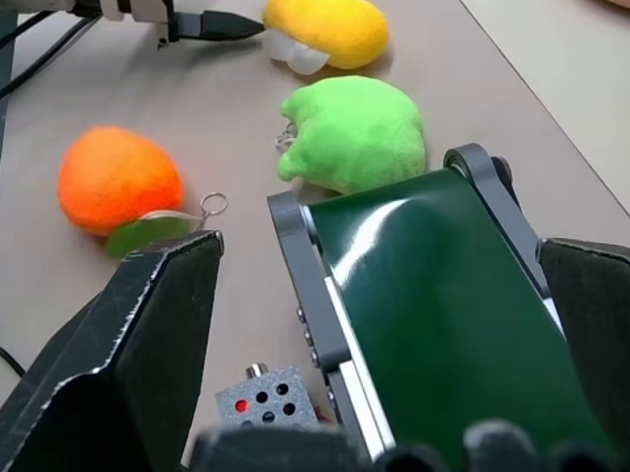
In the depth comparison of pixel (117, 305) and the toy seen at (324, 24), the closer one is pixel (117, 305).
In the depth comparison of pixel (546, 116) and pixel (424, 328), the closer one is pixel (424, 328).
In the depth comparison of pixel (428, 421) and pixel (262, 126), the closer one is pixel (428, 421).
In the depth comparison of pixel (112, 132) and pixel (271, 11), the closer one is pixel (112, 132).
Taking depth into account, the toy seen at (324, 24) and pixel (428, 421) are 28.8 centimeters apart.
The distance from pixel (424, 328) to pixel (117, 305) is 17.0 centimeters.
